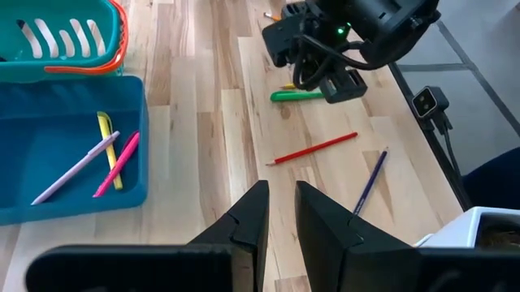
In what sideways direction, relative to this photo, does the pink marker seen at 131,147 have to be moved to line up with the gripper?
(1) right (2) left
1
Is the lilac pen seen at 100,147 within 30 inches of the gripper fingertips along a straight line?
(1) No (2) Yes
2
